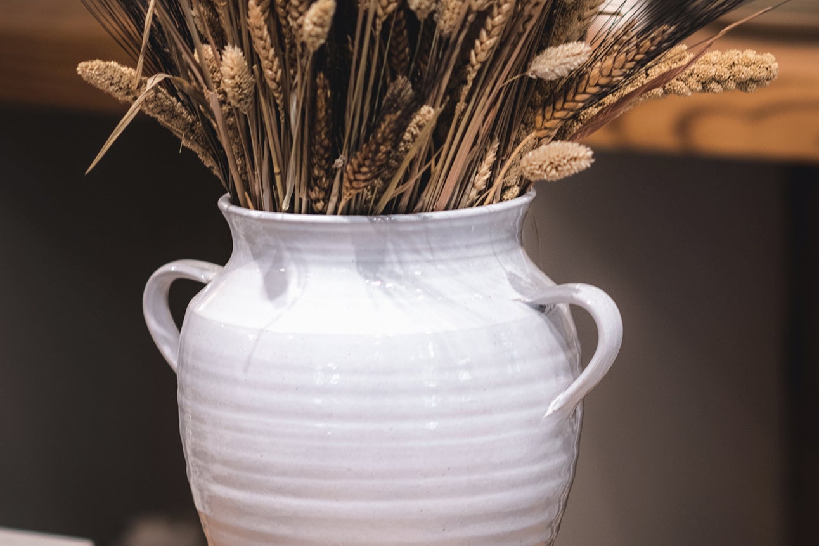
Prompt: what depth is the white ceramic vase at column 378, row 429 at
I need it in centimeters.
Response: Close to 103.1 cm.

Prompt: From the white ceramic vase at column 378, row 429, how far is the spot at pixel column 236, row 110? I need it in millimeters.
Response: roughly 183 mm

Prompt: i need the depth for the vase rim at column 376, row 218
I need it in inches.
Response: 41.3 in or so.

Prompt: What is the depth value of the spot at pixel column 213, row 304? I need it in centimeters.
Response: Somewhere near 108.9 cm.

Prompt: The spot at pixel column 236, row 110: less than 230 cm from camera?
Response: yes

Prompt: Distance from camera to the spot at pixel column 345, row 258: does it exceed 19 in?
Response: yes

